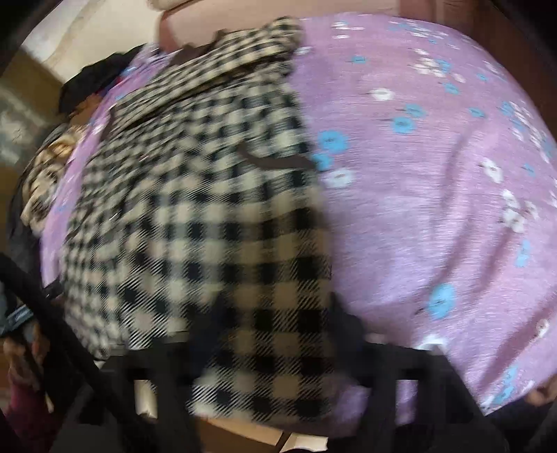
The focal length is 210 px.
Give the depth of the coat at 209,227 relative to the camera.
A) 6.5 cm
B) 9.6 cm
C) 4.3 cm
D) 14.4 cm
D)

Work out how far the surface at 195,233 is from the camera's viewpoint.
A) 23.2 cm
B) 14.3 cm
B)

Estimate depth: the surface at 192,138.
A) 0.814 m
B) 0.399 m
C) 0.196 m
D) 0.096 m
C)

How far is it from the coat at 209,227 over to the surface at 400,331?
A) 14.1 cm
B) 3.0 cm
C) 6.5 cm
A)

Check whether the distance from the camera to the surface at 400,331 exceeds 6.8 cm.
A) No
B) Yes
B)

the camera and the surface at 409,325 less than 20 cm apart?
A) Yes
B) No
A)

